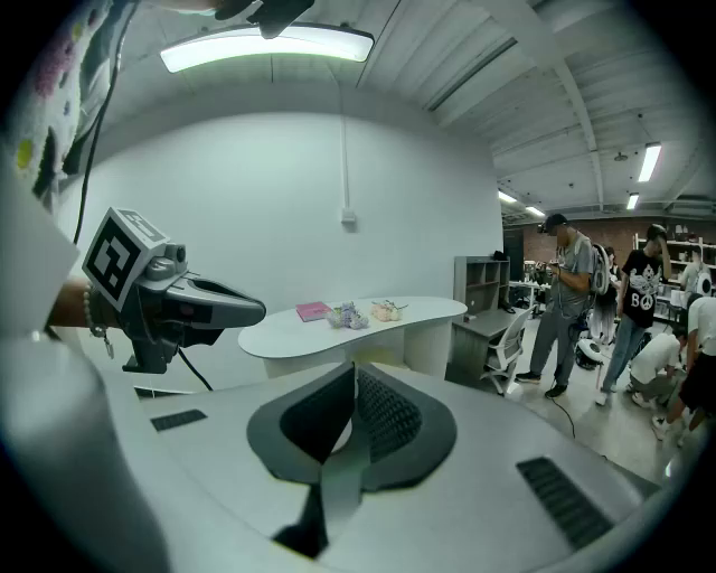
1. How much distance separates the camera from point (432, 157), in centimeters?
121.7 centimeters from the camera.
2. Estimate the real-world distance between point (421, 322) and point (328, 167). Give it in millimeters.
The distance is about 1092 millimeters.
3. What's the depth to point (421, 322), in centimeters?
The camera is 70.9 centimeters from point (421, 322).
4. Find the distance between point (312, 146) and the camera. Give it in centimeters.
That's 92.7 centimeters.
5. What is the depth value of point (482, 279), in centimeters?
It's roughly 140.6 centimeters from the lens.
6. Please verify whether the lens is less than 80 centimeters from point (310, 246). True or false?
false
